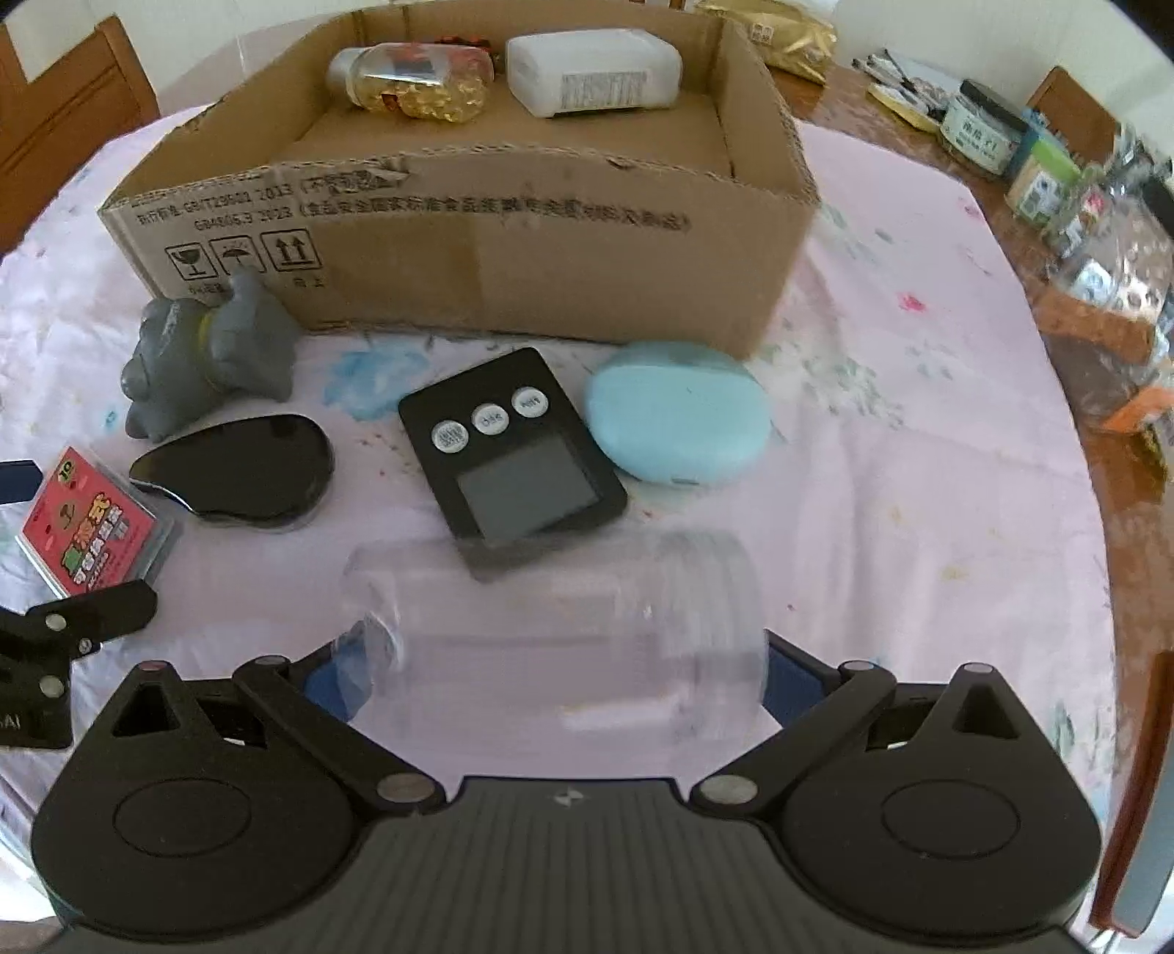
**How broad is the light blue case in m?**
0.059

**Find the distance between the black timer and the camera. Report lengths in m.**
0.164

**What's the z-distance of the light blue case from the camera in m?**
0.158

